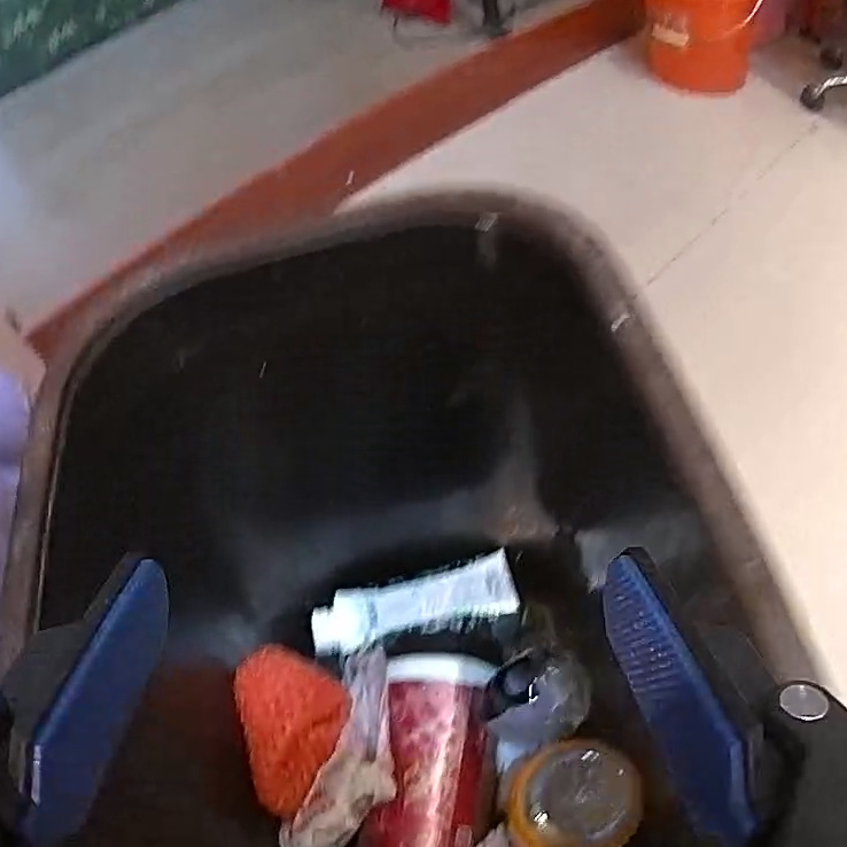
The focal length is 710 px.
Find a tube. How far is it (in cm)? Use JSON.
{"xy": [422, 598], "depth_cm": 43.2}
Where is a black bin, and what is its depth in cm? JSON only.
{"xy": [273, 351], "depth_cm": 30.2}
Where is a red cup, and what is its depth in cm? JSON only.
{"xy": [428, 787], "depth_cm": 31.0}
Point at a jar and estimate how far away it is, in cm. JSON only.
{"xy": [577, 799], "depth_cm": 25.2}
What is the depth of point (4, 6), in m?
1.751
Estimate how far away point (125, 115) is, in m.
1.538
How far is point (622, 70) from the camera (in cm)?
147.4
